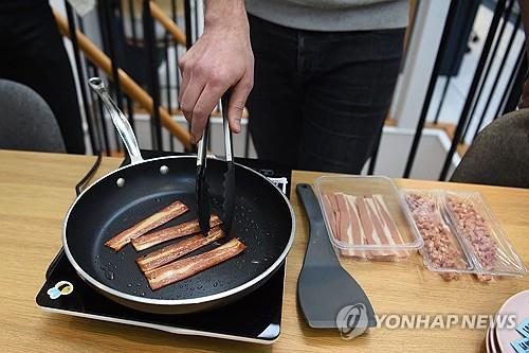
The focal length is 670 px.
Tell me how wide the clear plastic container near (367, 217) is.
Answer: 12.9 cm.
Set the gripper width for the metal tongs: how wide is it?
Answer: 4.9 cm.
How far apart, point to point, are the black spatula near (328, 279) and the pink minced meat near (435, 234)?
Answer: 18.9 cm.
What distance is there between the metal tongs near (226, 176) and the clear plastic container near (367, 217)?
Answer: 23.9 cm.
